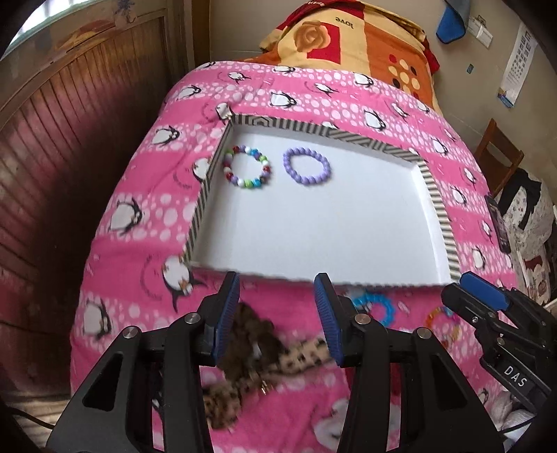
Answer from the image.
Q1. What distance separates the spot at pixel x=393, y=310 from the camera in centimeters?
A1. Approx. 20.7 cm.

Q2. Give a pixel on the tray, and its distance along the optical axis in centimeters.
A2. x=432, y=188, 27.4 cm

